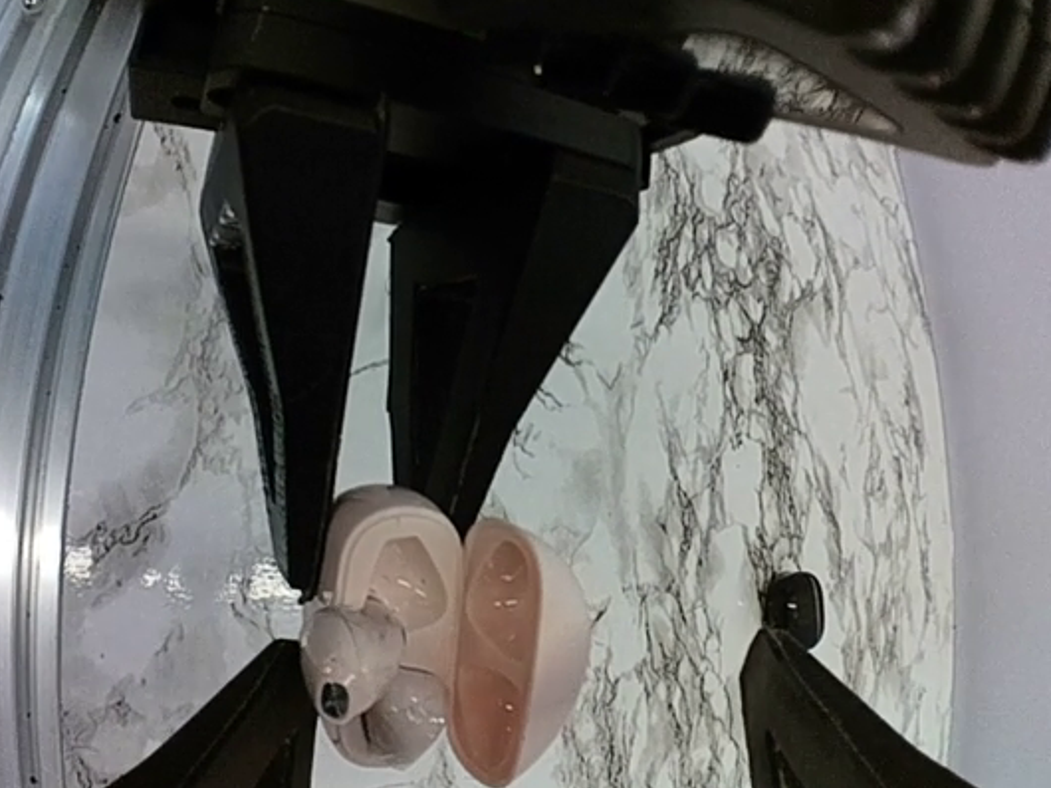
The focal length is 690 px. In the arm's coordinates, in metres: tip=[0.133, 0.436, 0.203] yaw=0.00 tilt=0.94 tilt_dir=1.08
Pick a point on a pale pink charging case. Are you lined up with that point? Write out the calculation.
Pale pink charging case: at (492, 612)
Going straight down, the gripper lands at: (534, 678)
Gap right in the picture ≈ -0.004 m
Gap up in the picture ≈ 0.010 m
Picture right, in the arm's axes = (cos(yaw), sin(yaw)) = (cos(0.00), sin(0.00)) = (1.000, 0.000)
Picture up, in the arm's axes = (-sin(yaw), cos(yaw)) = (0.000, 1.000)
Move = gap right · picture right + gap up · picture up = -0.004 · (1.000, 0.000) + 0.010 · (0.000, 1.000) = (-0.004, 0.010) m
New position = tip + move = (0.133, 0.436) + (-0.004, 0.010) = (0.129, 0.446) m
Length of the move = √((-0.004)² + 0.010²) = 0.011 m
Lined up (within 0.02 m)? 0.011 < 0.02, so yes
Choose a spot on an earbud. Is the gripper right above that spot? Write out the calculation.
Earbud: at (351, 648)
Going straight down, the gripper lands at: (534, 678)
Gap right in the picture ≈ -0.026 m
Gap up in the picture ≈ 0.005 m
Picture right, in the arm's axes = (cos(yaw), sin(yaw)) = (cos(0.00), sin(0.00)) = (1.000, 0.000)
Picture up, in the arm's axes = (-sin(yaw), cos(yaw)) = (0.000, 1.000)
Move = gap right · picture right + gap up · picture up = -0.026 · (1.000, 0.000) + 0.005 · (0.000, 1.000) = (-0.026, 0.005) m
New position = tip + move = (0.133, 0.436) + (-0.026, 0.005) = (0.107, 0.441) m
Length of the move = √((-0.026)² + 0.005²) = 0.026 m
Lined up (within 0.02 m)? 0.026 ≥ 0.02, so no
